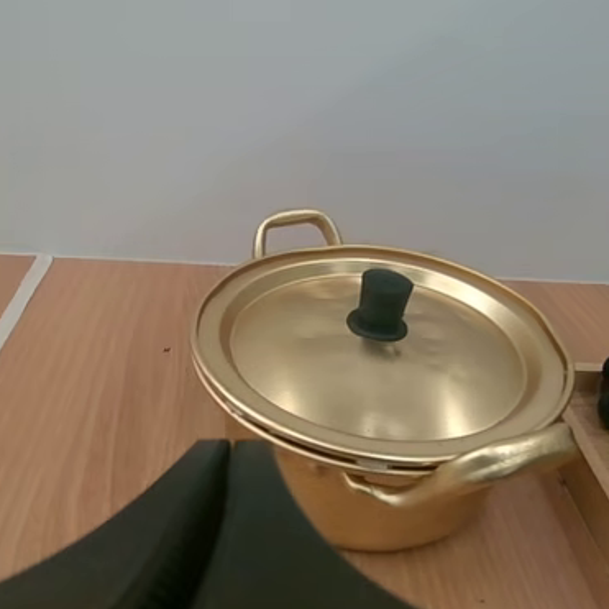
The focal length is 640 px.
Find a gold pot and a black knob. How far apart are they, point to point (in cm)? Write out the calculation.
Gold pot: at (381, 411), depth ≈ 25.0 cm
Black knob: at (384, 306), depth ≈ 27.7 cm
Difference in the image plane ≈ 4.1 cm
Depth difference = 27.7 - 25.0 = 2.7 cm
Distance = sqrt(difference in the image plane^2 + depth difference^2) = sqrt(4.1^2 + 2.7^2) = 4.9 cm
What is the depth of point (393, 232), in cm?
48.9
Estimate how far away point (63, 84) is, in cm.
42.2
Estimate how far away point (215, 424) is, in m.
0.34
